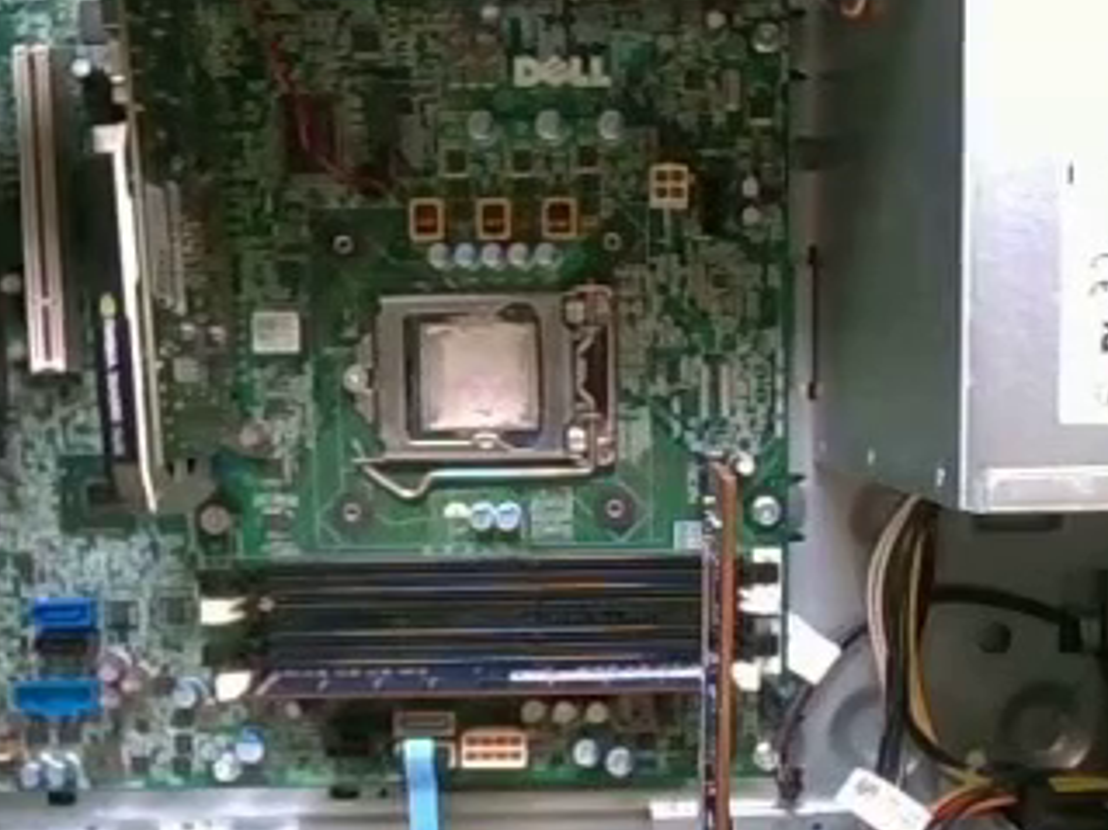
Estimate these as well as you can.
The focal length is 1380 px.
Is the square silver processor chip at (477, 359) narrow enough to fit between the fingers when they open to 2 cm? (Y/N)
N
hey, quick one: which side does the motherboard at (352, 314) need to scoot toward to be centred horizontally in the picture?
Right
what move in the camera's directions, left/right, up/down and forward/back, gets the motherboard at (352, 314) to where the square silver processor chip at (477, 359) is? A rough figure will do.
4 cm to the right / 1 cm down / 0 cm back
